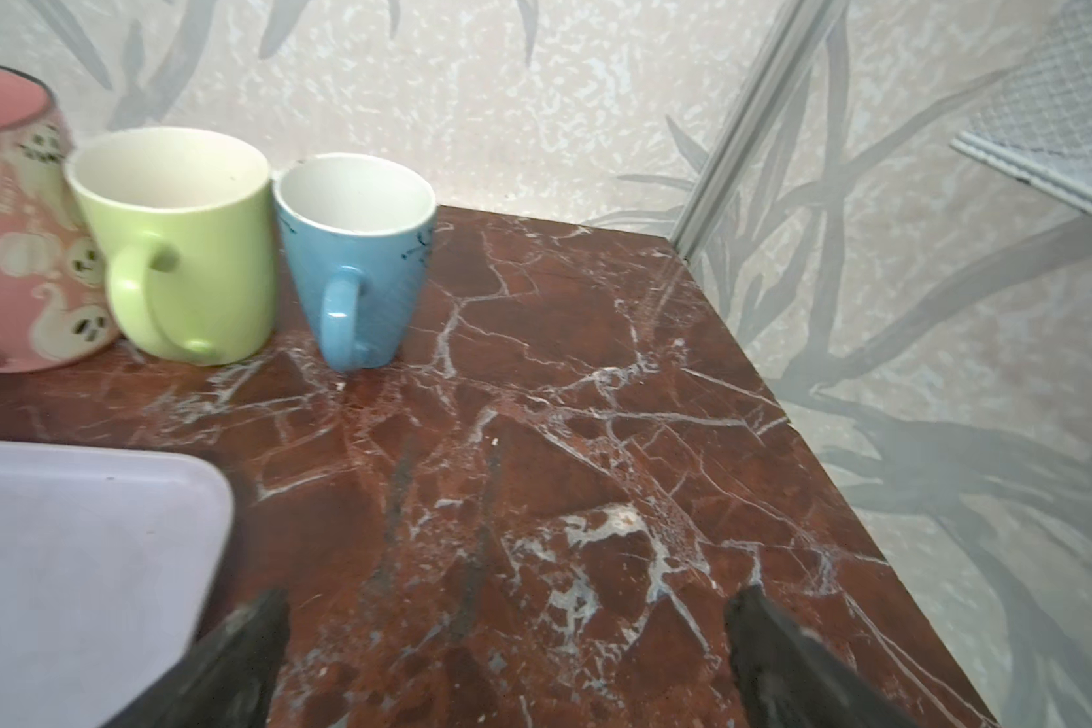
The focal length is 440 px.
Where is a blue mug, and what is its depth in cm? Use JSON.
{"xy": [356, 207], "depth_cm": 26.9}
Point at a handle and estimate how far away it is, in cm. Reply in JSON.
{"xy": [338, 324], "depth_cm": 19.5}
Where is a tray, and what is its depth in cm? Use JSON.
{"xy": [59, 547], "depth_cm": 18.5}
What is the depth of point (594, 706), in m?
0.192
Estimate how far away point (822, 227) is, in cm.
39.9
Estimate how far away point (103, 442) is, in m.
0.221
